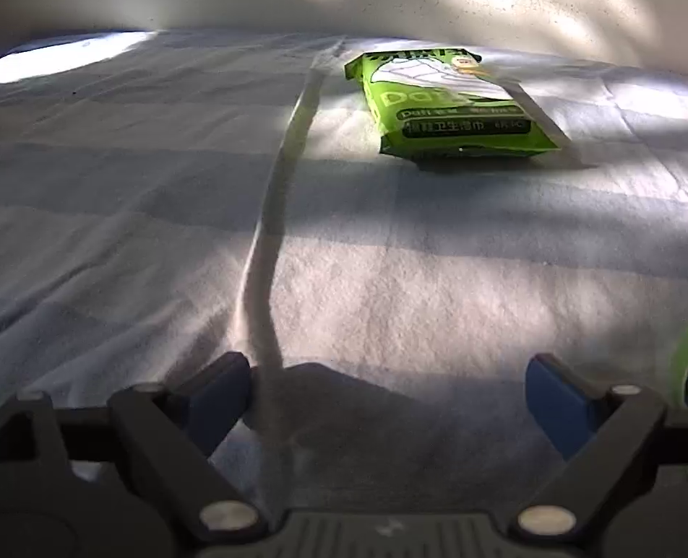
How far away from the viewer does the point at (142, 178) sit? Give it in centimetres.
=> about 25.6 cm
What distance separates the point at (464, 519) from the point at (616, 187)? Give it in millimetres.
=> about 232 mm
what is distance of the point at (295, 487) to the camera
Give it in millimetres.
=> about 140 mm
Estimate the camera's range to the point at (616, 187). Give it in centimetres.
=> about 24.6 cm
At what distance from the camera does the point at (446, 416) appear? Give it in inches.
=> about 6.1 in
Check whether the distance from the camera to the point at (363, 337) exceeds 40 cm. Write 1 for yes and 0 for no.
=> 0
